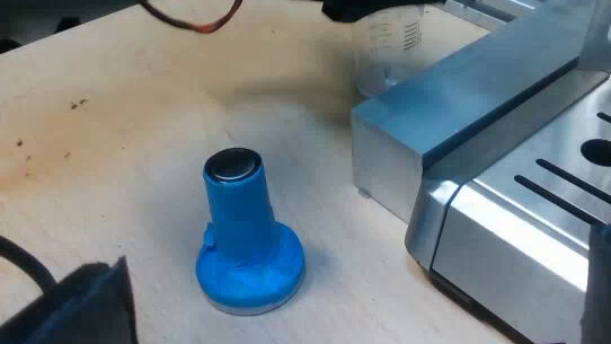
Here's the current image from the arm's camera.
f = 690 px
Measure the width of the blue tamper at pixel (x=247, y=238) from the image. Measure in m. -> It's about 0.042 metres across.
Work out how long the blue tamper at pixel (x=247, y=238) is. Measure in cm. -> around 7.5 centimetres
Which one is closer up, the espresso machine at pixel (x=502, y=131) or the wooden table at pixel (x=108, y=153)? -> I'd say the espresso machine.
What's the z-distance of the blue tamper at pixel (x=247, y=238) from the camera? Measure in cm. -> 29.9 centimetres from the camera.
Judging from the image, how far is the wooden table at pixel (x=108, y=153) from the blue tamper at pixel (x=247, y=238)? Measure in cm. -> It comes to 14.9 centimetres.
